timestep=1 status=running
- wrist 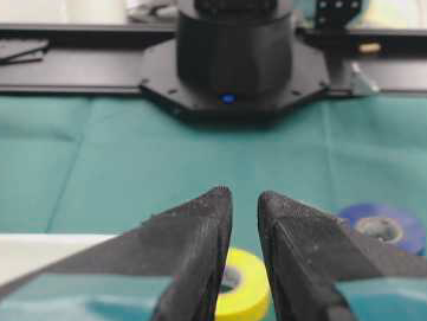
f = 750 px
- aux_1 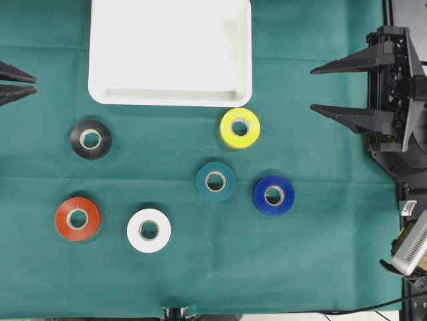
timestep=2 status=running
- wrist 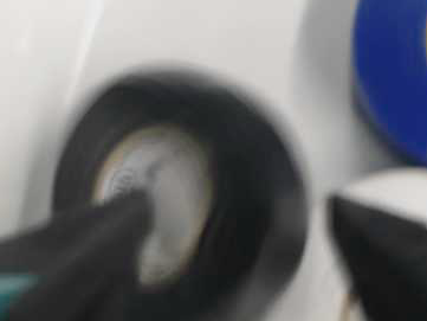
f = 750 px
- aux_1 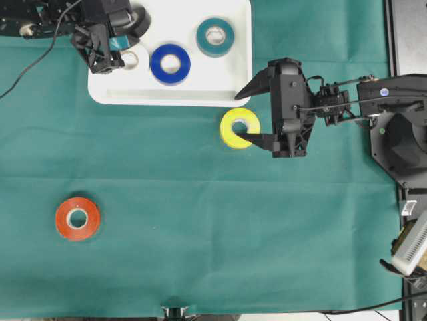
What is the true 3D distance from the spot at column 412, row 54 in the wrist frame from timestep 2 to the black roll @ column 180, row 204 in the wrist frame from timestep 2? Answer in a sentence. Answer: Measured point to point, the spot at column 412, row 54 in the wrist frame from timestep 2 and the black roll @ column 180, row 204 in the wrist frame from timestep 2 are 2.8 in apart.
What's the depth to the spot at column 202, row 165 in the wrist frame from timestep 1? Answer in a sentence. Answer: The spot at column 202, row 165 in the wrist frame from timestep 1 appears at a camera distance of 28.1 in.
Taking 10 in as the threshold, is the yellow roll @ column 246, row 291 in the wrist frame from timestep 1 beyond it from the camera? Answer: yes
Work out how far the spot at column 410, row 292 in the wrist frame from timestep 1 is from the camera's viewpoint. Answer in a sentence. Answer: The spot at column 410, row 292 in the wrist frame from timestep 1 is at a depth of 3.4 in.
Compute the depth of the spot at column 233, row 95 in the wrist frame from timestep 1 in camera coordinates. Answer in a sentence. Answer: The depth of the spot at column 233, row 95 in the wrist frame from timestep 1 is 31.8 in.
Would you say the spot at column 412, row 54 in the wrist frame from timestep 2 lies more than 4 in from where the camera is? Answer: yes
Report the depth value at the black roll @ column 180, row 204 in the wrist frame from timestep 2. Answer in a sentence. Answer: The black roll @ column 180, row 204 in the wrist frame from timestep 2 appears at a camera distance of 7.4 in.
